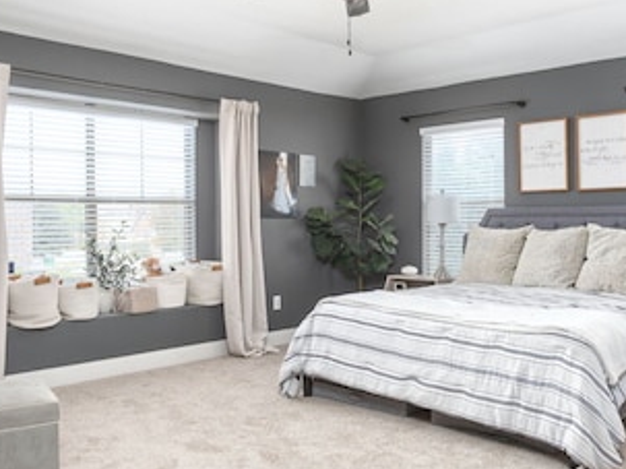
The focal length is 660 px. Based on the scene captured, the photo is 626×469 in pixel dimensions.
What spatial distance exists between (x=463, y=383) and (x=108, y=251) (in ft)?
10.0

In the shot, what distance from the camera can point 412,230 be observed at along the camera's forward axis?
6.46 m

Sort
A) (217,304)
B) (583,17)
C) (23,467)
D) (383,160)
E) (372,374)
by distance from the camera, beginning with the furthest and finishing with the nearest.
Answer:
(383,160) → (217,304) → (583,17) → (372,374) → (23,467)

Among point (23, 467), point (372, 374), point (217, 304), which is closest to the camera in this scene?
point (23, 467)

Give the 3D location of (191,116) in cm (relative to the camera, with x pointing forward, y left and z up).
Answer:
(565, 101, 99)

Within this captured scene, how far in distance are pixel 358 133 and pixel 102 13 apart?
301 centimetres

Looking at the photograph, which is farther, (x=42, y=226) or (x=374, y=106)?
(x=374, y=106)

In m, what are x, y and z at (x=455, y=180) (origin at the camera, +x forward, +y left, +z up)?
(6.16, -1.36, 0.51)

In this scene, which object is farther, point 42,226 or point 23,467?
point 42,226

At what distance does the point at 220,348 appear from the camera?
569 centimetres

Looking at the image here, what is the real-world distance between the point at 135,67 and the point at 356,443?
3.39m

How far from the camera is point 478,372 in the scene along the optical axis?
3339 millimetres

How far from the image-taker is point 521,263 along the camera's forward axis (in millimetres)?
4921

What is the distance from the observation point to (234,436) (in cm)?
356

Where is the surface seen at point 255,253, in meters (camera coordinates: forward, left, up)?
(5.78, 0.49, -0.16)

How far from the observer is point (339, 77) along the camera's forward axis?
638 cm

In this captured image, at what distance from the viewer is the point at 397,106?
6592 millimetres

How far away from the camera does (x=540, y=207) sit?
5414 mm

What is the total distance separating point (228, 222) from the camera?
18.2 feet

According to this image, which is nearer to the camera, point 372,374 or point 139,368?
point 372,374

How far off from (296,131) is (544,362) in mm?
3798

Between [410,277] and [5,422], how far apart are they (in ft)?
12.4

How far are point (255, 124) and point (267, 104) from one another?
0.38m
